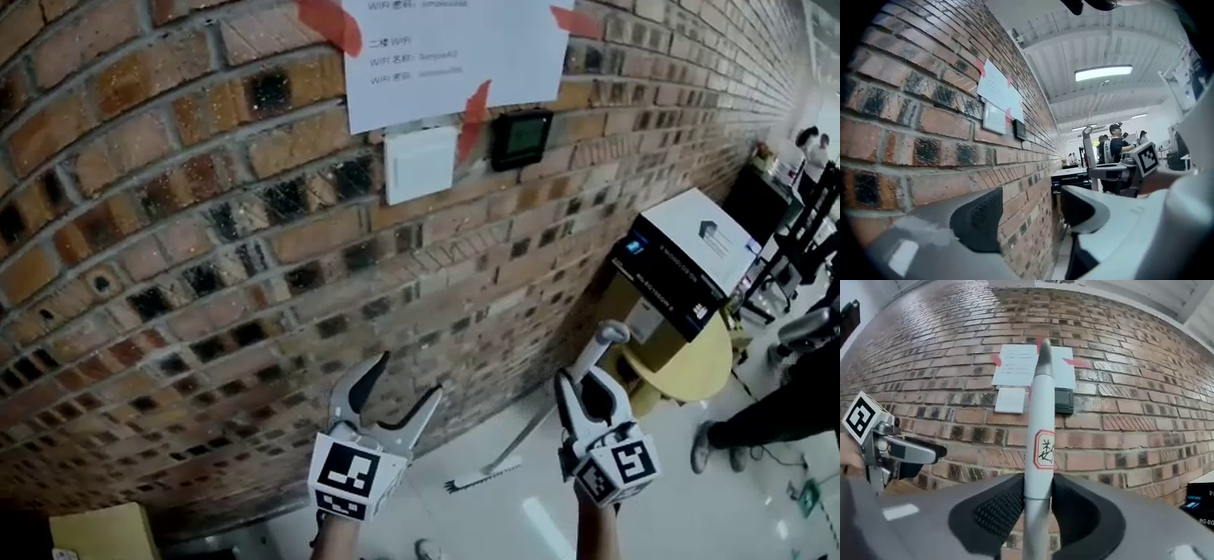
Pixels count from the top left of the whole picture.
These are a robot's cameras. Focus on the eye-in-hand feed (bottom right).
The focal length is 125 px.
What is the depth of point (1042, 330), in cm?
53.2
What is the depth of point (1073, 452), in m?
0.343
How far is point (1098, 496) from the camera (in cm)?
6.6
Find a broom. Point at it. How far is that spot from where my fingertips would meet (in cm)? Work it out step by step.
Where the fingertips would meet: pixel (1030, 471), depth ~ 10.7 cm
Broom: pixel (1038, 426), depth ~ 10.3 cm
Ahead = object depth - fingertip depth = 10.3 - 10.7 = -0.4 cm
Right of the fingertips ~ 0.7 cm
Down from the fingertips ~ -4.2 cm
Total distance = sqrt(ahead**2 + right**2 + down**2) = sqrt((-0.4)**2 + 0.7**2 + (-4.2)**2) = 4.3 cm
